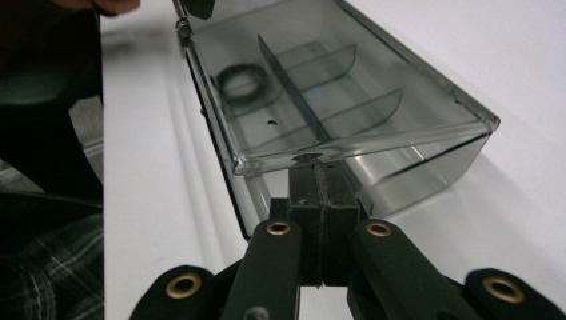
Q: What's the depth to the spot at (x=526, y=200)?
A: 15.6 centimeters
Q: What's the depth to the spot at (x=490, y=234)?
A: 14.9 centimeters
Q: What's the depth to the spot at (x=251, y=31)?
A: 24.1 centimeters
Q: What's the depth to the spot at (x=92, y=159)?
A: 115.4 centimeters
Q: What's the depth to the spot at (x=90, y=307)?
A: 22.1 centimeters
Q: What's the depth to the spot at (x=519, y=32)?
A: 24.0 centimeters
